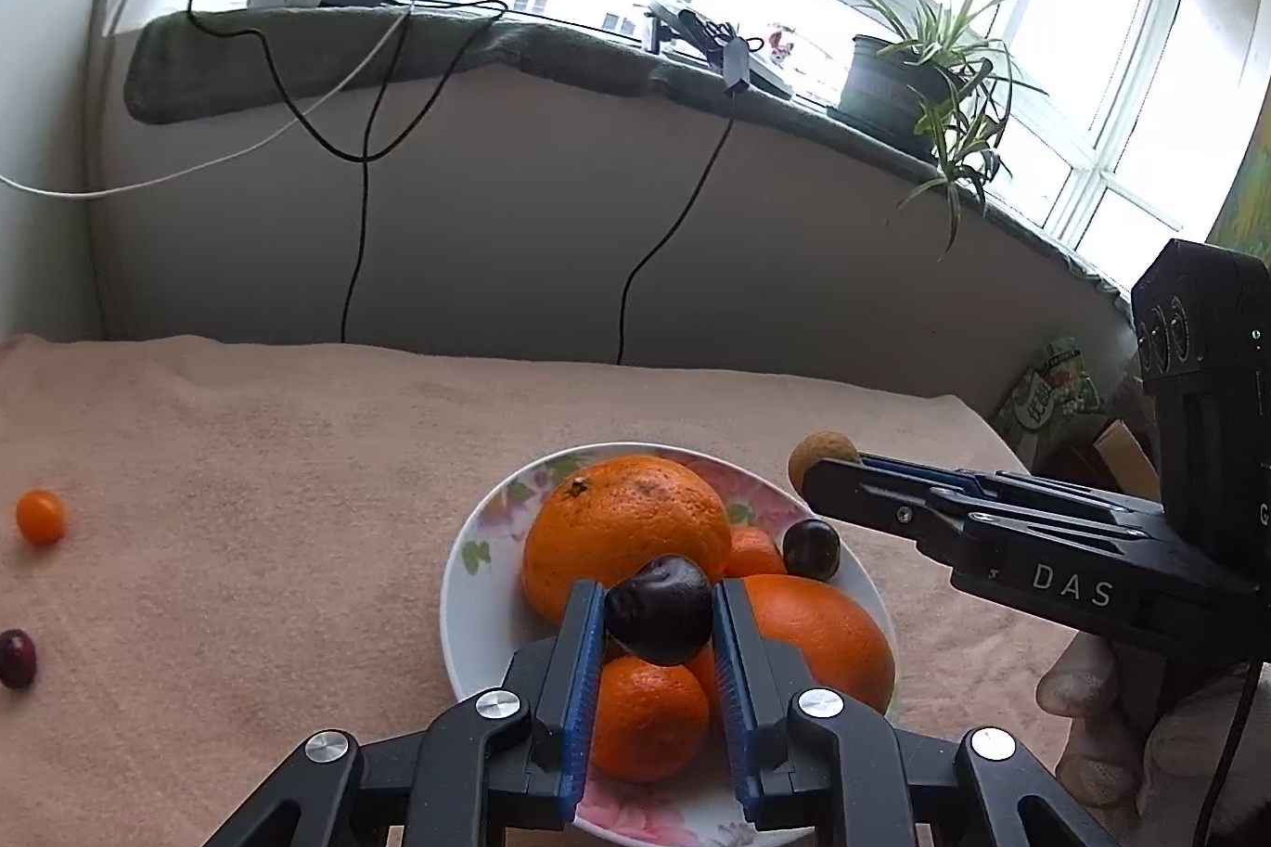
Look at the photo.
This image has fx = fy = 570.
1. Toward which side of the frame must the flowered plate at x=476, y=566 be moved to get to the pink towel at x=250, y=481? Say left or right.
left
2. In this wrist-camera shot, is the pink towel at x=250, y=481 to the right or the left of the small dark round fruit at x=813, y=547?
left
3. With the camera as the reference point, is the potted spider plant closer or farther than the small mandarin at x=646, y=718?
farther
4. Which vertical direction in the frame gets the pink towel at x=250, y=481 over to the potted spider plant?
up
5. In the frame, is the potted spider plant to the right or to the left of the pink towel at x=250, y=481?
right
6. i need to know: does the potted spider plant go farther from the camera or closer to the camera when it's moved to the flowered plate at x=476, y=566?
closer
